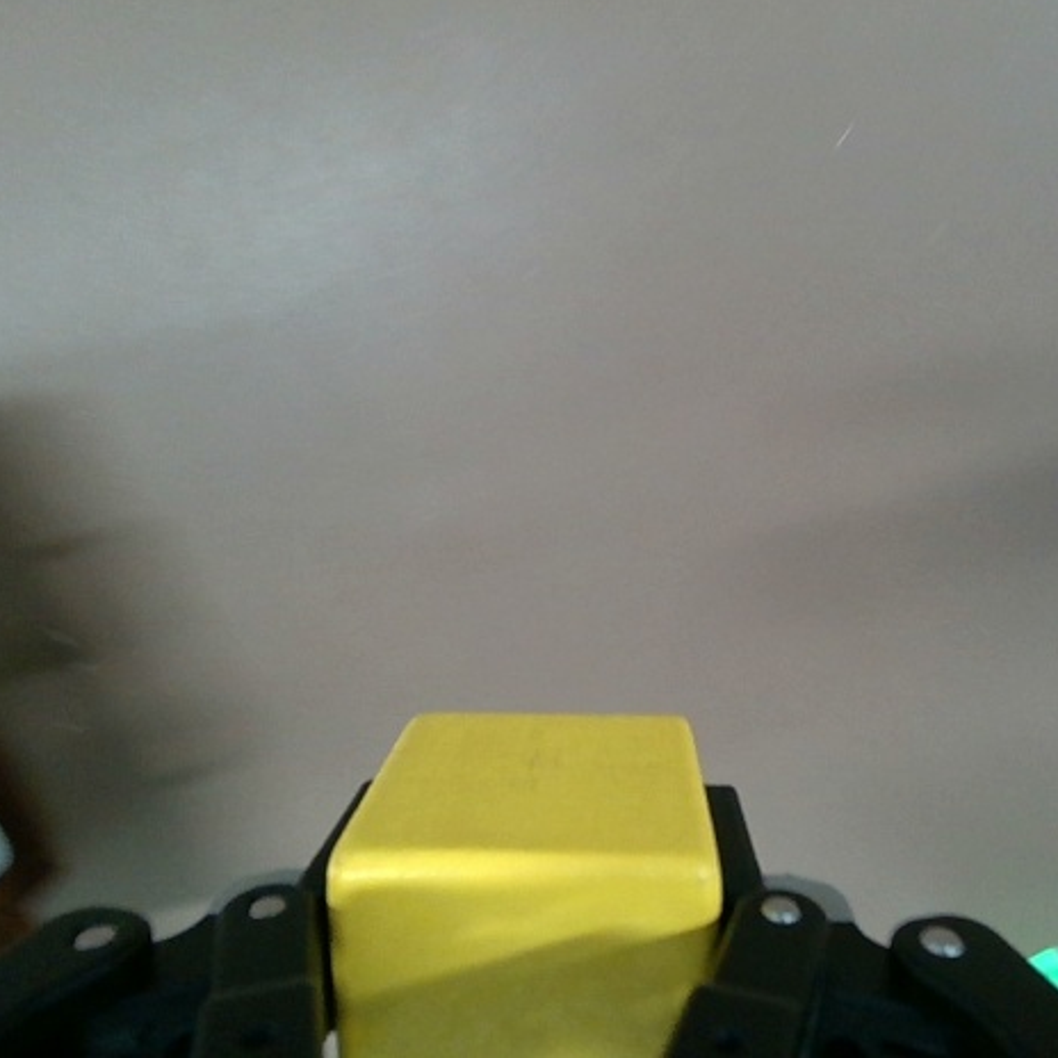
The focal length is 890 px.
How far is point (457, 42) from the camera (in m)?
0.435
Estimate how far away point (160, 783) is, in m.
0.585
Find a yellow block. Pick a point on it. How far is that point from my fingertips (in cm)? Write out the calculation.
Where the fingertips would meet: pixel (554, 835), depth ≈ 16.4 cm
Yellow block: pixel (527, 892), depth ≈ 11.1 cm
Forward = object depth − fingertip depth = 11.1 − 16.4 = -5.3 cm
Right of the fingertips ≈ 0.0 cm
Down from the fingertips ≈ -1.2 cm
Total distance = √(forward² + right² + down²) = √((-5.3)² + 0.0² + (-1.2)²) = 5.4 cm
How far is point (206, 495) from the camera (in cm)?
52.0
